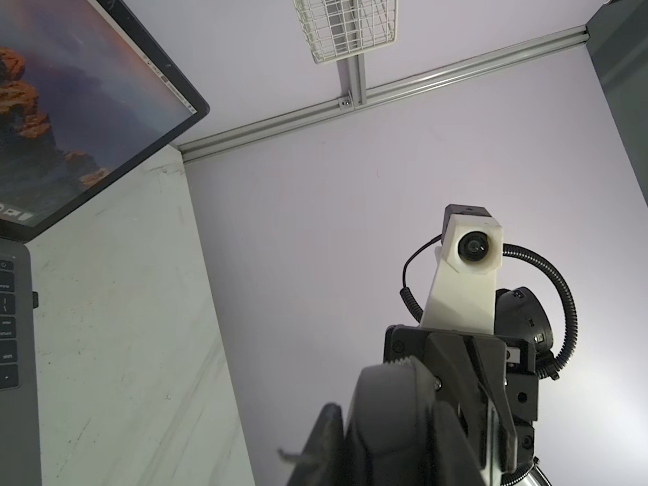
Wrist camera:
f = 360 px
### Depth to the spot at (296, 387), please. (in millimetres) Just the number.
772

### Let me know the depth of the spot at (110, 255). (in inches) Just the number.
20.4

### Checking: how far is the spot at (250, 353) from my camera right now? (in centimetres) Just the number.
78.9

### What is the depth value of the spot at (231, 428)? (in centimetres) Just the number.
69.1

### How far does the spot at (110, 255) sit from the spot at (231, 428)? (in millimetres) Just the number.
355

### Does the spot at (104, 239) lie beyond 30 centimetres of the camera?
Yes

